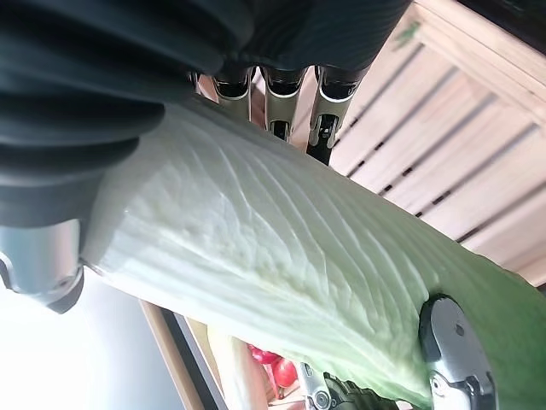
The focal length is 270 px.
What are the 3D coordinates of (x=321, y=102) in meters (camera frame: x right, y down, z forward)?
(0.034, -0.059, 0.141)

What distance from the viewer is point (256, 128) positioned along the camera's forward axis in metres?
0.106

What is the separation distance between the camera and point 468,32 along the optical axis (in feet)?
1.351

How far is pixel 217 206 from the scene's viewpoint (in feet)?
0.304

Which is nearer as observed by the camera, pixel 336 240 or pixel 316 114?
pixel 336 240

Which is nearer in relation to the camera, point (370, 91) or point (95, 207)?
point (95, 207)

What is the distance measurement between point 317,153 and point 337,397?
148 mm

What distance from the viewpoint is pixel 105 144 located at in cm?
6.4

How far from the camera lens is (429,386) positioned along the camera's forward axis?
10.1 centimetres

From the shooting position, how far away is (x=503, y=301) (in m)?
0.141

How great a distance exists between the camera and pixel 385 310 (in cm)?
10.7

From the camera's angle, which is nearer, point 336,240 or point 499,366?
point 336,240

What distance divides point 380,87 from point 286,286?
24.58 inches

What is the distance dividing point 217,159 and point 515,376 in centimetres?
20.5

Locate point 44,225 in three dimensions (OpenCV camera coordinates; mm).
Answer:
(-48, 2, 64)

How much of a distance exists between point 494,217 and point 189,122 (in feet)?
1.985

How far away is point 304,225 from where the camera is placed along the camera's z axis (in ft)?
0.336

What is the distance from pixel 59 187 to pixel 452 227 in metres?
0.638

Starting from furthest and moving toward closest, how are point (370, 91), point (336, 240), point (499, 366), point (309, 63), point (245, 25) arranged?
point (370, 91), point (499, 366), point (336, 240), point (309, 63), point (245, 25)

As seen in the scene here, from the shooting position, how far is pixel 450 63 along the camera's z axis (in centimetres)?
49.8

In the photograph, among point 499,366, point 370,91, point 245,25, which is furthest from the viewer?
point 370,91

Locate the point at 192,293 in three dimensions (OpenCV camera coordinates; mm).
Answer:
(-22, 26, 95)

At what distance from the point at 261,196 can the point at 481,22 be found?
49.1 centimetres
